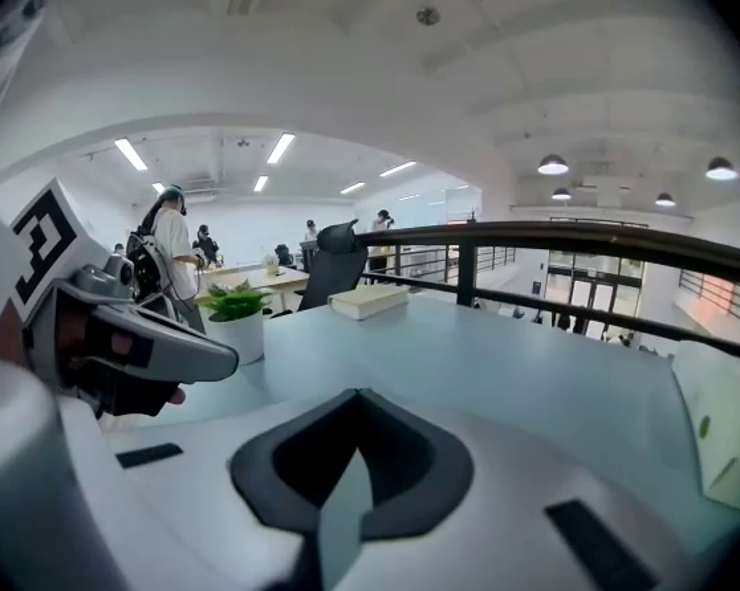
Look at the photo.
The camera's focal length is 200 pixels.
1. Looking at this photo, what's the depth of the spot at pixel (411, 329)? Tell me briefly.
47.3 cm.
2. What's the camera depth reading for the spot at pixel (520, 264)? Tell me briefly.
About 569.5 cm from the camera.
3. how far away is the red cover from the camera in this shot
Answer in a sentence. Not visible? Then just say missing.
missing
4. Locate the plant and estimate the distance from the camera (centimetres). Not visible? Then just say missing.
(236, 316), 31.8 cm
